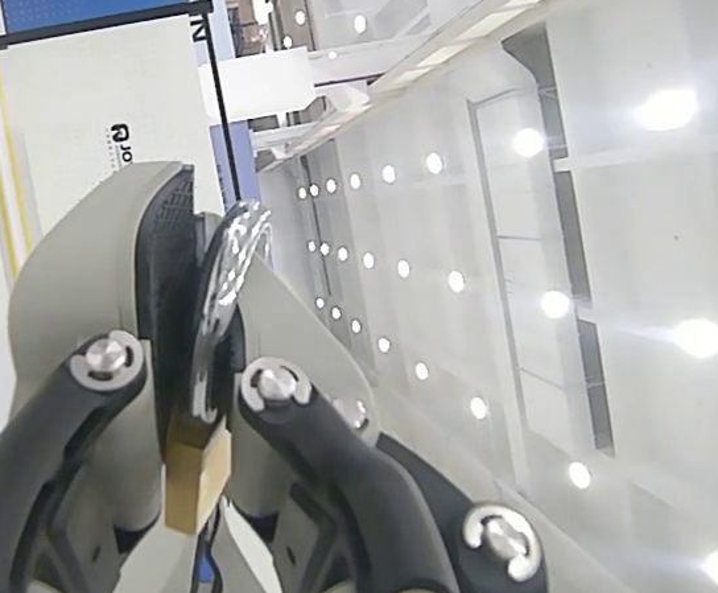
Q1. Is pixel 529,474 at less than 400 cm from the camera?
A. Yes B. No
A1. B

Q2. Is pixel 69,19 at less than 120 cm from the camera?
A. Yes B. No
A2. B

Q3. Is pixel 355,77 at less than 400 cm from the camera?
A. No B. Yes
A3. A

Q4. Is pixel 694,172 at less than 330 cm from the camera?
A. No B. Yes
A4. A

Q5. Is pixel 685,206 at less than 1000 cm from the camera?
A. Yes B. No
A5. A

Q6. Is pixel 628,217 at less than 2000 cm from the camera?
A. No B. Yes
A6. B

